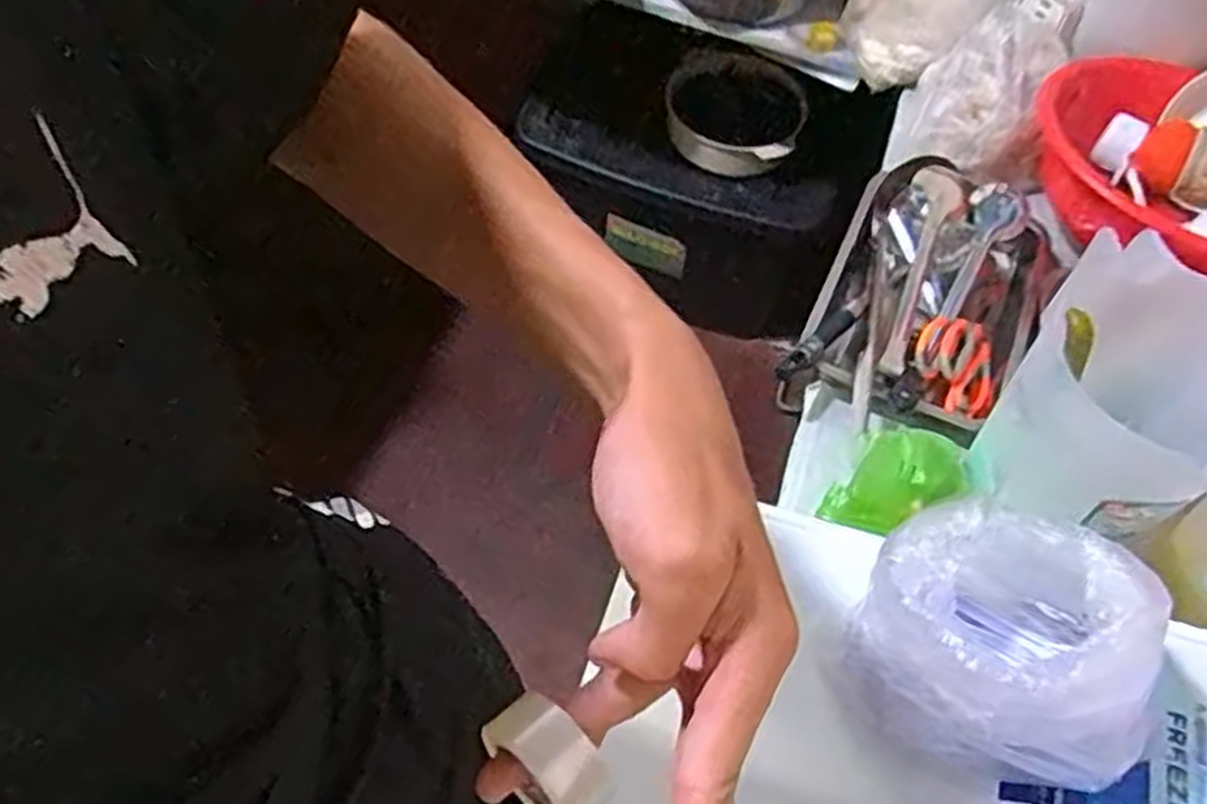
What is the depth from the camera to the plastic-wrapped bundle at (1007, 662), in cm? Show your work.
Opposite edges: (843, 629), (1152, 714)
True size across the line of sight ≈ 19.5 cm
Size in pixels = √((1152 - 843)² + (714 - 629)²) = 320 px
Focal length ≈ 890 px
Depth = focal length × true size / size in pixels = 890 × 19.5 / 320 = 54.2 cm
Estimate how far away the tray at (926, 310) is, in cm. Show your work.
Opposite edges: (922, 154), (796, 414)
True size across the line of sight ≈ 29.6 cm
Size in pixels = √((922 - 796)² + (414 - 154)²) = 289 px
Depth = focal length × true size / size in pixels = 890 × 29.6 / 289 = 91.2 cm
